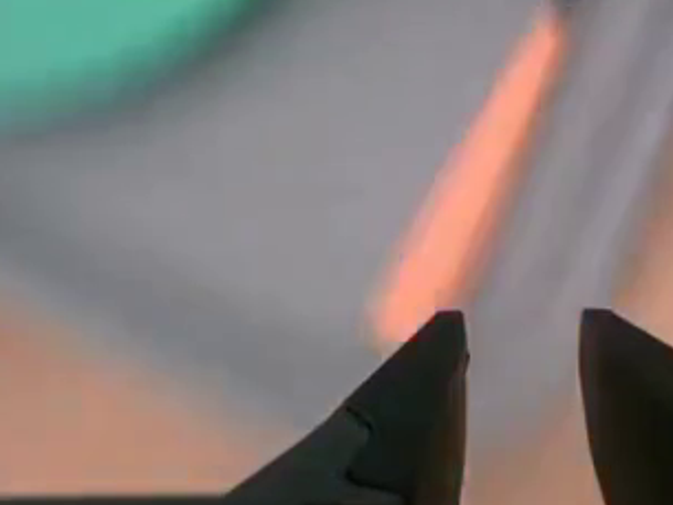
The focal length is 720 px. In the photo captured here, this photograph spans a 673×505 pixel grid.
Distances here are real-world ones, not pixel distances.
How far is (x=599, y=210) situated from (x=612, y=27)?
6.2cm

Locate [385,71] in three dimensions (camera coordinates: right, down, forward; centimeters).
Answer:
(1.7, -6.2, 24.3)

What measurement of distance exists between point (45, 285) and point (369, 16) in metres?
0.142

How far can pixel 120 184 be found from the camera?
26.8 centimetres

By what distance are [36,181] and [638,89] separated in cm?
21.3

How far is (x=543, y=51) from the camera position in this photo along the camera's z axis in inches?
8.86

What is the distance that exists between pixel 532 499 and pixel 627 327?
0.410ft

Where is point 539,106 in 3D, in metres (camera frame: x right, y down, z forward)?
(0.065, -0.047, 0.222)

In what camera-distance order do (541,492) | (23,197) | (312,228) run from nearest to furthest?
(541,492) → (312,228) → (23,197)

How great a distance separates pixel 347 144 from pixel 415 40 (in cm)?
4.3

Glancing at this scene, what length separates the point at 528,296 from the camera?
8.35 inches

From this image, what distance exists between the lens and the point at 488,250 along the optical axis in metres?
0.220

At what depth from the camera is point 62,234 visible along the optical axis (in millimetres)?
271

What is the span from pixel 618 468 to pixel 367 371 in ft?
0.460

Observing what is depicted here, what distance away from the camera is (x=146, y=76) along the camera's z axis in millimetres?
271

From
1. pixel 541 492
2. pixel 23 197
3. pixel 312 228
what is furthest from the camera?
pixel 23 197

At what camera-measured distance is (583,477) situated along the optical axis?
20.0cm

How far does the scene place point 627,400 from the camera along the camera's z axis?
84 mm

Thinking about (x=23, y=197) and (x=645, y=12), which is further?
(x=23, y=197)

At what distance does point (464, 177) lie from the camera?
0.743 feet

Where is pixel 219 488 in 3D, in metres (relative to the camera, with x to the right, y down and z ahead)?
(-0.035, 0.074, 0.237)

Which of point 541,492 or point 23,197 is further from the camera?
point 23,197
